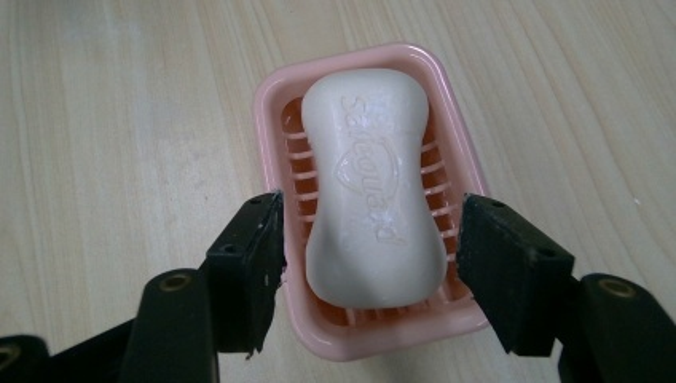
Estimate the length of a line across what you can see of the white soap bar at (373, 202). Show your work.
Actual span ≈ 8.9 cm
Edges: (370, 69), (377, 306)
Span in the image = sqrt((377 - 370)^2 + (306 - 69)^2) = 237 px
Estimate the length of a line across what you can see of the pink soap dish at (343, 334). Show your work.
Actual span ≈ 12.1 cm
Edges: (351, 53), (403, 346)
Span in the image = sqrt((403 - 351)^2 + (346 - 53)^2) = 298 px
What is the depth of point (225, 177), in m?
0.175
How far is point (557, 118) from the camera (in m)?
0.176
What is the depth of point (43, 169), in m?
0.181
